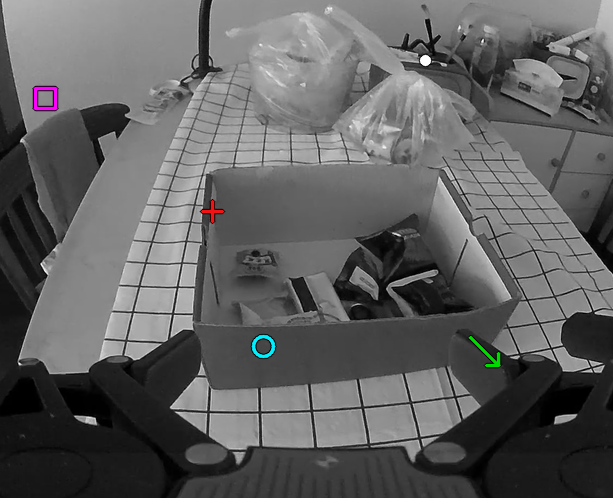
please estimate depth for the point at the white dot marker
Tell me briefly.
Approximately 68.7 cm.
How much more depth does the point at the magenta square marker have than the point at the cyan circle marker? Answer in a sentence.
It's 67.0 cm deeper.
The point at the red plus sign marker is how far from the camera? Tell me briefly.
41.5 cm, roughly.
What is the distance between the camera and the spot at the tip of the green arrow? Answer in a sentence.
It's 9.9 cm away.
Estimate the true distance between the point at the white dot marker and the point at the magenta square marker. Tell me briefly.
About 106.3 cm, straight-line.
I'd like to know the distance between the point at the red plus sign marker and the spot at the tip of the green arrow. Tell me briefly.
35.7 cm
